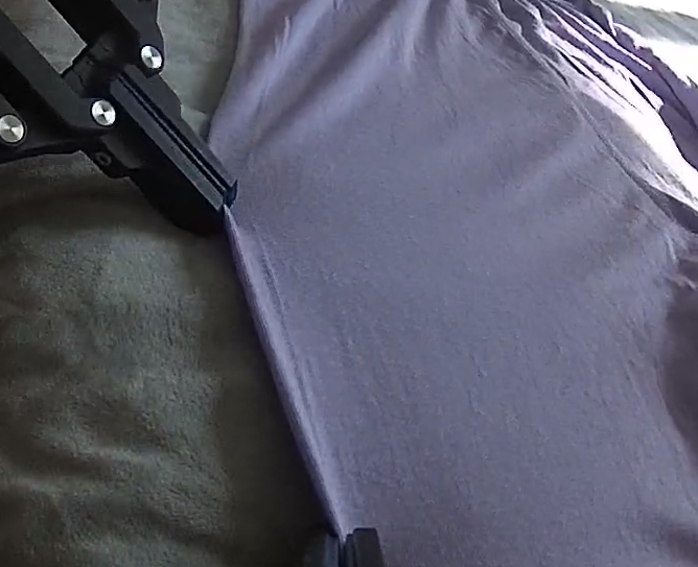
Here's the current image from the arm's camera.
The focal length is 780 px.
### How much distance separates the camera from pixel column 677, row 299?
0.268 m.

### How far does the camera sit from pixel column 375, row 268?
0.231 m.

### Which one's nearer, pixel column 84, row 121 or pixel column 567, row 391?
Pixel column 84, row 121.

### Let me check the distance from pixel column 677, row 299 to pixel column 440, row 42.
0.170 m.

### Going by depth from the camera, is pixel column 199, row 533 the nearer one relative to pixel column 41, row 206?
Yes.

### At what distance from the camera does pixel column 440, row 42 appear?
0.360 m.

